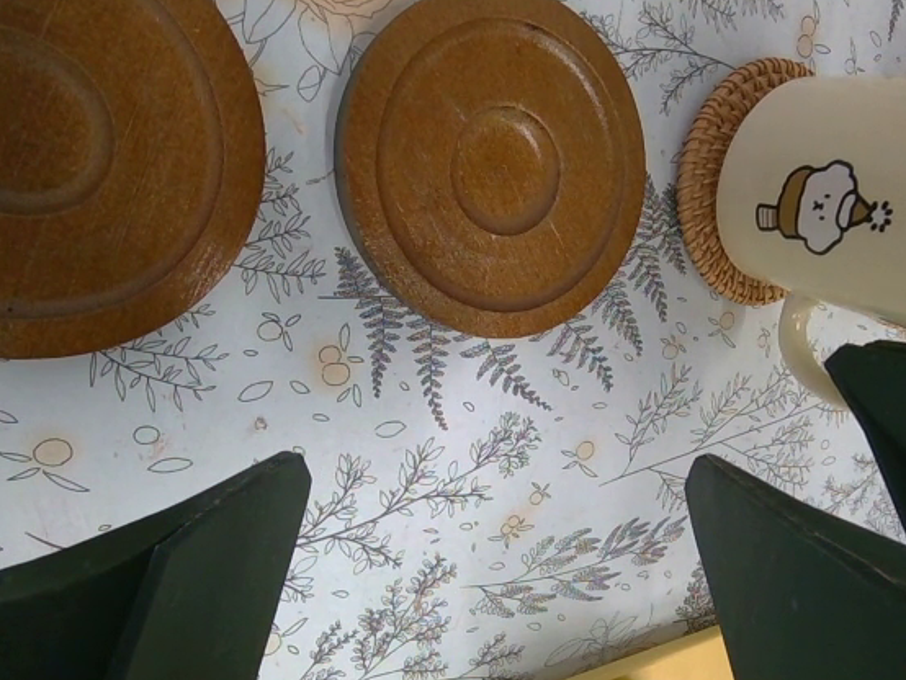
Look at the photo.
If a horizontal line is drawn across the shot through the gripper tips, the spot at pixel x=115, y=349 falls above it.
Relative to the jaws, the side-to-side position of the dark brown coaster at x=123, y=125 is 9.1 cm to the left.
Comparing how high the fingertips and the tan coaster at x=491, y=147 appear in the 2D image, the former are lower.
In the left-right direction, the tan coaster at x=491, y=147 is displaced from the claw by 0.2 cm to the left.
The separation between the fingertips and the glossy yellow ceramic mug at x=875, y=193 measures 14.4 cm.
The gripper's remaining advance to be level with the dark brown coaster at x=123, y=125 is 6.7 cm.
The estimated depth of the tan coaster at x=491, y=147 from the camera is 20.3 cm.
